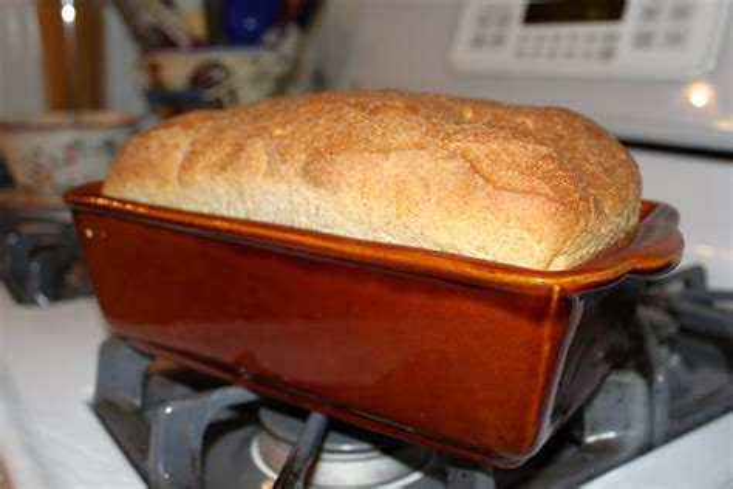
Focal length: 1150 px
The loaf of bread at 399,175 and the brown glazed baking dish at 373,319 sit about 6.2 cm from each other.
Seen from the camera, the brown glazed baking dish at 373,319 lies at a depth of 48.7 cm.
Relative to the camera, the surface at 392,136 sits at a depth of 50.7 cm.
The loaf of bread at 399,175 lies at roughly 49.0 cm from the camera.
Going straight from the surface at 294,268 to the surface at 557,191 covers 12.1 cm.
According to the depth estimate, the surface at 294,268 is 50.6 cm from the camera.
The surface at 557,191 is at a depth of 46.0 cm.
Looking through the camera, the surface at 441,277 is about 45.3 cm away.
